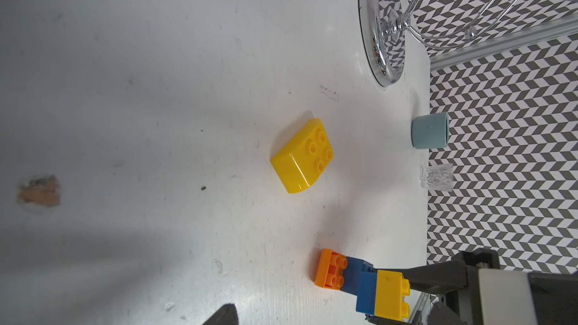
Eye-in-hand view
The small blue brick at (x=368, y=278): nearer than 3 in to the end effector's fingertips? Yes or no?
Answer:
No
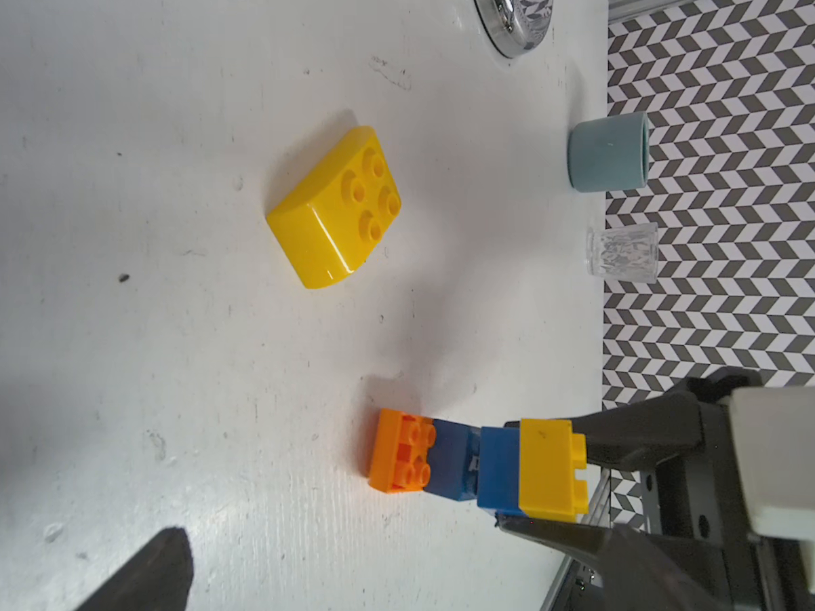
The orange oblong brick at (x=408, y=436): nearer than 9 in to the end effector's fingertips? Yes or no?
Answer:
Yes
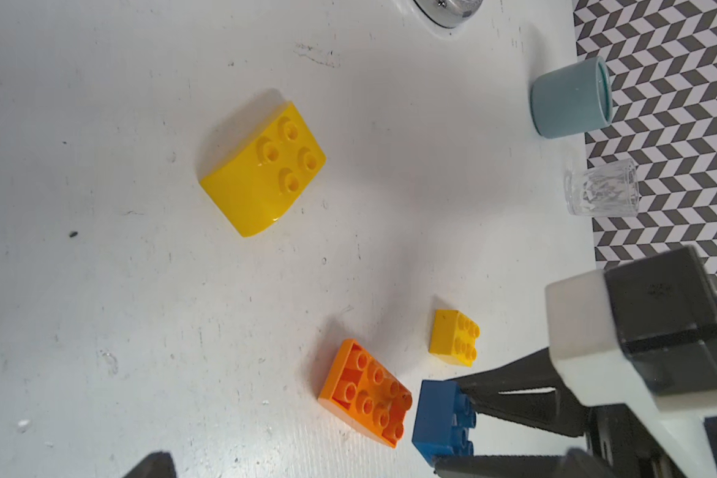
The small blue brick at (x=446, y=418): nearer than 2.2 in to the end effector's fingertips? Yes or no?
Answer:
No
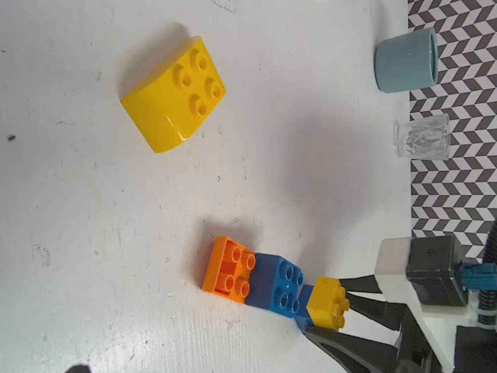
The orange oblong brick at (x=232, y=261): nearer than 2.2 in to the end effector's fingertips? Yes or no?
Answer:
No
